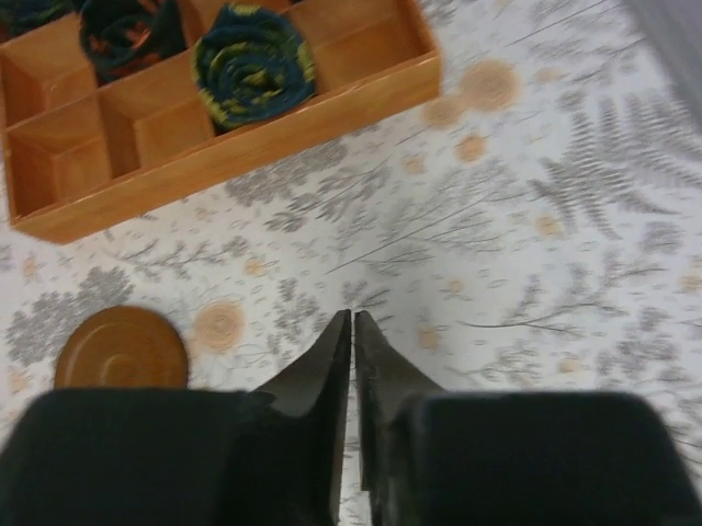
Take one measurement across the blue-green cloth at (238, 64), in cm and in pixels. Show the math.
Actual size ≈ 8.2 cm
Endpoints: (196, 82), (302, 39)
Size in the image = sqrt((302 - 196)^2 + (82 - 39)^2) = 114 px
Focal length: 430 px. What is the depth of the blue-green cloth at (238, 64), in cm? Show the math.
Depth = focal length * actual size / size in the image = 430 * 8.2 / 114 = 30.9 cm
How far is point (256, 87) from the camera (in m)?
0.324
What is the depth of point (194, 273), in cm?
34.0
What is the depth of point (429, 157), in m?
0.329
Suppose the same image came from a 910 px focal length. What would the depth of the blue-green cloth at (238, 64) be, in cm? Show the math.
Depth = focal length * actual size / size in the image = 910 * 8.2 / 114 = 65.5 cm
